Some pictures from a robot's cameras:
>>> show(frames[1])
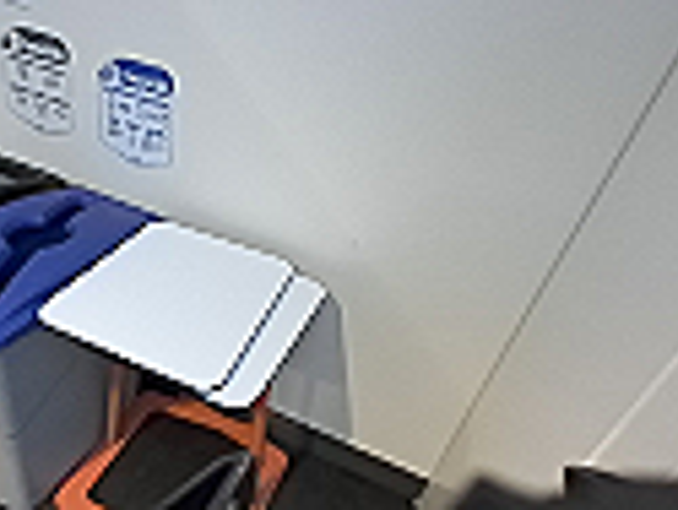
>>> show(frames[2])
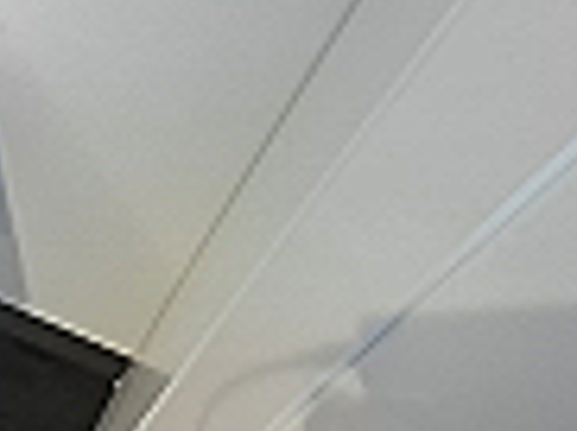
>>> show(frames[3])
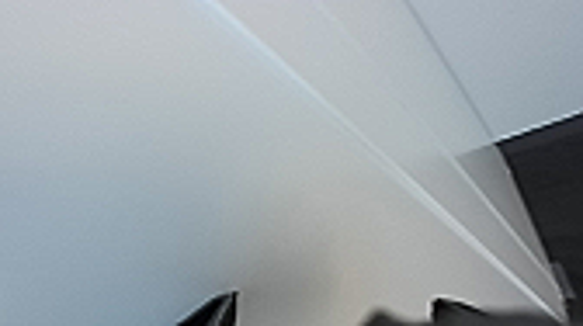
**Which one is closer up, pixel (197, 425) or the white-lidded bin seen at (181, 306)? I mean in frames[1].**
white-lidded bin seen at (181, 306)

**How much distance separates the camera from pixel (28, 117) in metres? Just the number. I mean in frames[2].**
0.975

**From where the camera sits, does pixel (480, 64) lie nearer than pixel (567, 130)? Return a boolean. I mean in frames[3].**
true

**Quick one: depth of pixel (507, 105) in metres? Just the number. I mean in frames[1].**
0.928

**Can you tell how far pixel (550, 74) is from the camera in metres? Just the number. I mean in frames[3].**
0.840

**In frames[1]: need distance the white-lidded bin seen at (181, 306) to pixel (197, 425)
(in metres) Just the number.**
0.646

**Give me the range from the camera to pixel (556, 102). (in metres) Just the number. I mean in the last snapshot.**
0.918

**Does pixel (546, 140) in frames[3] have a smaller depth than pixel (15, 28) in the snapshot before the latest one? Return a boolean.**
false

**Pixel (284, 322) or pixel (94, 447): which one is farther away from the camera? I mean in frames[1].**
pixel (94, 447)

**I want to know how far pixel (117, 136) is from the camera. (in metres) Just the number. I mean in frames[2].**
0.972

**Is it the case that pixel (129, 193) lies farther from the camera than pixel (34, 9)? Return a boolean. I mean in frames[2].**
true

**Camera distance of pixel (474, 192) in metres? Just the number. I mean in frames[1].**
1.021

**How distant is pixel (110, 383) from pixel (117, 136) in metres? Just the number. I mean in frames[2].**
0.633

